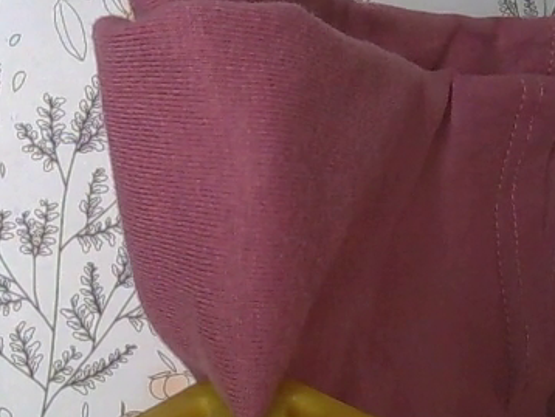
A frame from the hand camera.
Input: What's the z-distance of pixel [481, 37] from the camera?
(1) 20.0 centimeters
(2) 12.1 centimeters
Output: 1
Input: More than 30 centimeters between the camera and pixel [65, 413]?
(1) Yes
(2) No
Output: 2
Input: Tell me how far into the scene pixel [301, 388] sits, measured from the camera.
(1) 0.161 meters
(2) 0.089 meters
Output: 2
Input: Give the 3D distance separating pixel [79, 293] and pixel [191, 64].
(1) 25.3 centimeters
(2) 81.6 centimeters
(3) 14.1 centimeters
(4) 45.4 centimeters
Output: 3
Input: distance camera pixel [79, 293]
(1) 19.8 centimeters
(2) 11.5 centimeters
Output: 1
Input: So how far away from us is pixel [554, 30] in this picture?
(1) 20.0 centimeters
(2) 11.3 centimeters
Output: 1
